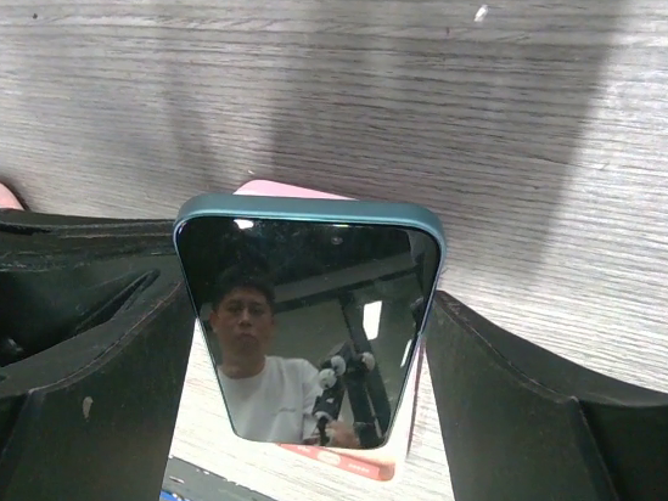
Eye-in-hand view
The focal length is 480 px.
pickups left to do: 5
1. More than 3 inches between the camera and the teal-edged phone @ 309,316? Yes or no?
yes
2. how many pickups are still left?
there are 5 pickups left.
3. How far do you reckon the surface at 525,50 is from the teal-edged phone @ 309,316? (Unit: inches) Roughly is fine.
4
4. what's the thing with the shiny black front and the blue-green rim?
it's a smartphone.
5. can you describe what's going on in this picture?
a black gripper is reaching in over a grey wood-grain surface, with a glossy dark-screened device between its fingers. a person in a white top is reflected in the screen. something flat with pink and pale parts is lying underneath.
6. Which lies at the greater depth: the surface at 105,135 or the surface at 600,152?
surface at 105,135
7. If I'm looking through this camera, how far away is the surface at 559,335? (Unit: inches) Roughly is fine.
6
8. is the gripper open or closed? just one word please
open
